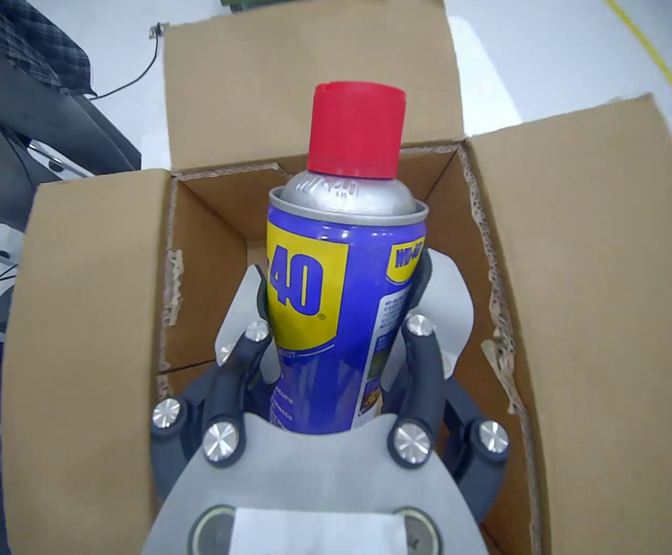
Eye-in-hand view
The distance between the lens and pixel (106, 106) is 1100 millimeters.
The distance between the lens and pixel (383, 333) is 105 millimeters.
The distance between the lens and pixel (567, 211) is 148 millimeters.
